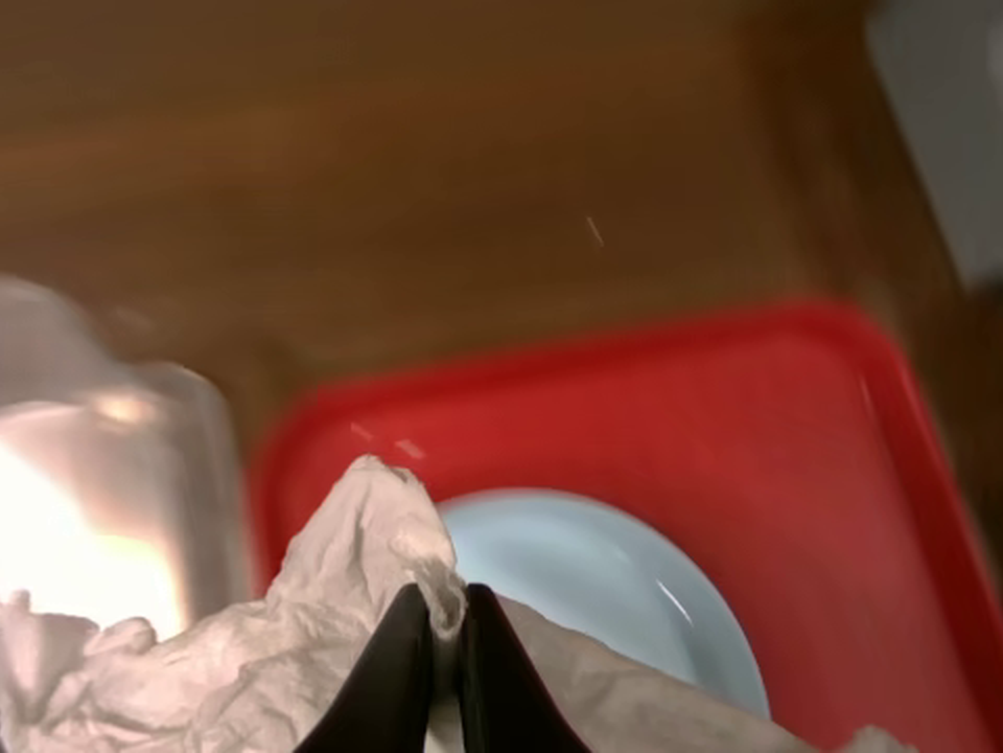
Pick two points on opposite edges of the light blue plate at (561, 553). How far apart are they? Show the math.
Physical size ~ 12.7 cm
Edge pixels: (447, 500), (747, 642)
Apparent size = sqrt((747 - 447)**2 + (642 - 500)**2) = 332 px
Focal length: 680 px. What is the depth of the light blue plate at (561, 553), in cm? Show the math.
Distance from the camera = focal length * physical size / apparent size = 680 * 12.7 / 332 = 26.0 cm
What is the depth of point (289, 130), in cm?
32.6
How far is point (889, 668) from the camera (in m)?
0.28
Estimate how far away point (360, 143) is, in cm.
32.6
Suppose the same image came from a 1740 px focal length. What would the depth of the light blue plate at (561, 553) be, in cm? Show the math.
Distance from the camera = focal length * physical size / apparent size = 1740 * 12.7 / 332 = 66.6 cm
